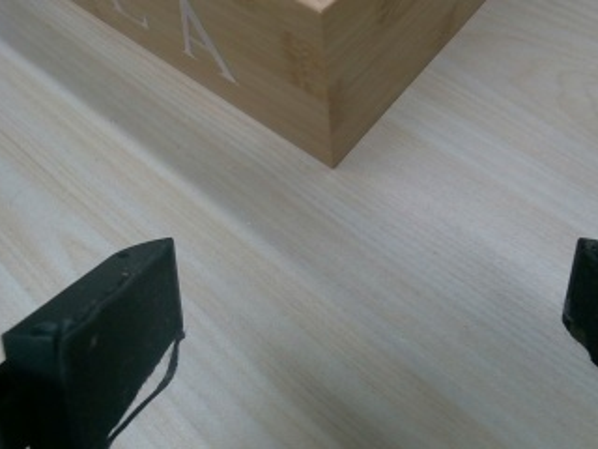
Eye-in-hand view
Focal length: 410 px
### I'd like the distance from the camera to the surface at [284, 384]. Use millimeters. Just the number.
135

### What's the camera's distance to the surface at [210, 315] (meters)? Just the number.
0.147

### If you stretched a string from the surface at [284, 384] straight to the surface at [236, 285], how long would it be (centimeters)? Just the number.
3.9

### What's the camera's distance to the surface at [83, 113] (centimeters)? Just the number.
19.4

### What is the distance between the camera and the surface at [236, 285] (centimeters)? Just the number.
15.1

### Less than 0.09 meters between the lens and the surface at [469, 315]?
No

